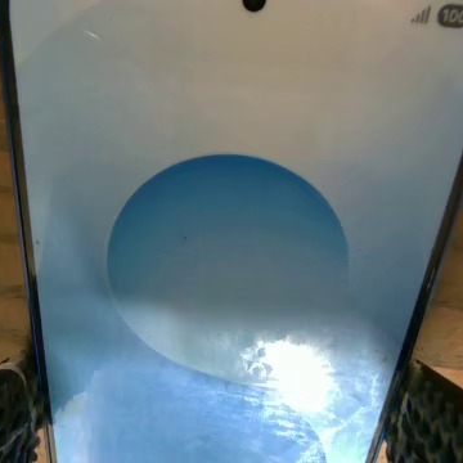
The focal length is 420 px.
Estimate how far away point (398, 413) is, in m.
0.09
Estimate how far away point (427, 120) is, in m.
0.07
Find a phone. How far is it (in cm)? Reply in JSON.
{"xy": [247, 133], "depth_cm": 6.8}
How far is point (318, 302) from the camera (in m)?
0.08
